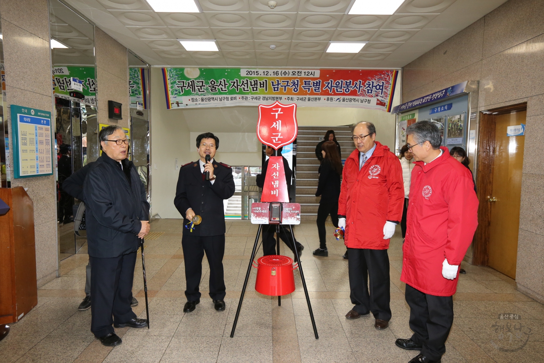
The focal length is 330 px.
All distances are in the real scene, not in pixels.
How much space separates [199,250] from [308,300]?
3.58ft

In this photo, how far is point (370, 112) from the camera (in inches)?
364

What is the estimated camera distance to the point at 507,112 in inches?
159

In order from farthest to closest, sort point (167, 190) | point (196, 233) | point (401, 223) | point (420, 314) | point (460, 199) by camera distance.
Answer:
point (167, 190)
point (401, 223)
point (196, 233)
point (420, 314)
point (460, 199)

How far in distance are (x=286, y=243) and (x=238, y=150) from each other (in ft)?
17.2

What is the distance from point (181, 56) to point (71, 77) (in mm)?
2295

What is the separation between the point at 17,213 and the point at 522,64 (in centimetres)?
515

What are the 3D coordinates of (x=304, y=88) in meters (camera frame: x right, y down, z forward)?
(0.65, -1.85, 6.64)

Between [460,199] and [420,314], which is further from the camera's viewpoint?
[420,314]

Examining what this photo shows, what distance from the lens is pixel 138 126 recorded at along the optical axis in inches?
251

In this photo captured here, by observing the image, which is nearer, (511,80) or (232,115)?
(511,80)

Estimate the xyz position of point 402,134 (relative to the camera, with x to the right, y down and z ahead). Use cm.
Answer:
(251, -90, 645)

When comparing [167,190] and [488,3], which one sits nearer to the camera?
[488,3]

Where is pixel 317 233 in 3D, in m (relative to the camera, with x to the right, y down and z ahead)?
(0.83, 0.95, 6.12)

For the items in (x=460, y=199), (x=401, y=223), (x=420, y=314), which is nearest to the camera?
(x=460, y=199)

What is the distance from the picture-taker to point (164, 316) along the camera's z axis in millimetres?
2943

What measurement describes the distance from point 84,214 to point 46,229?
1121 millimetres

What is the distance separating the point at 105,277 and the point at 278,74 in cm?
521

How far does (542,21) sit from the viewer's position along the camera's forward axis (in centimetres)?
332

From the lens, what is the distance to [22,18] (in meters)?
3.30

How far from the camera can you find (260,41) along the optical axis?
17.4 feet

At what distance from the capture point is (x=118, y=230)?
2.38 meters

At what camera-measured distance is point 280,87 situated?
6.63m
